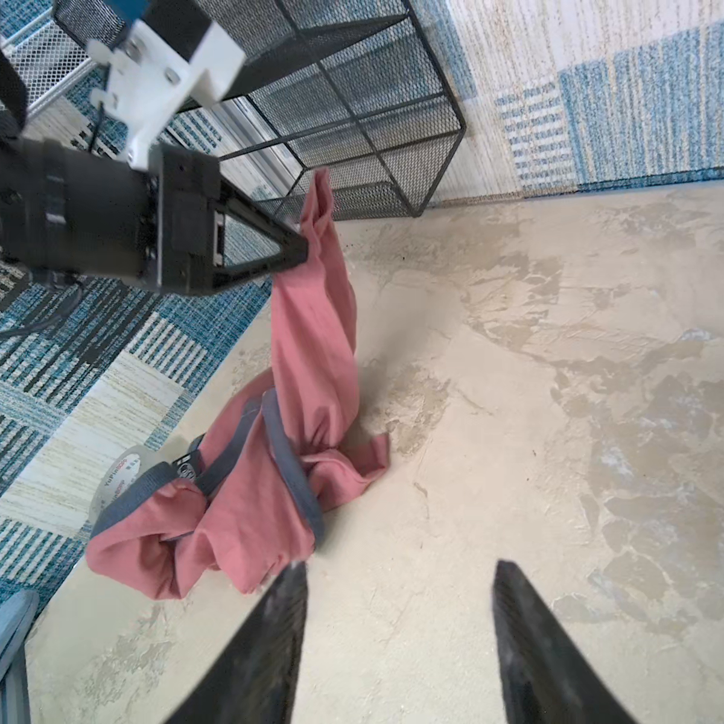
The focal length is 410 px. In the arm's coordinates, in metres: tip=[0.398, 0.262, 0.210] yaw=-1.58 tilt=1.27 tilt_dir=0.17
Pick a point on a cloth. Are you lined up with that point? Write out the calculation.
Cloth: at (310, 350)
Where the gripper would land, going straight down: (580, 685)
Gap right in the image: about -0.116 m
Gap up in the image: about 0.189 m
Image right, in the arm's axes = (cos(yaw), sin(yaw)) = (cos(-1.58), sin(-1.58)) = (-0.009, -1.000)
Image up, in the arm's axes = (-sin(yaw), cos(yaw)) = (1.000, -0.009)
Move = gap right * image right + gap up * image up = -0.116 * (-0.009, -1.000) + 0.189 * (1.000, -0.009) = (0.190, 0.114) m
New position = tip + move = (0.398, 0.262) + (0.190, 0.114) = (0.588, 0.376) m
Distance to move = sqrt(0.190^2 + 0.114^2) = 0.222 m
Lined up (within 0.02 m)? 0.222 >= 0.02, so no
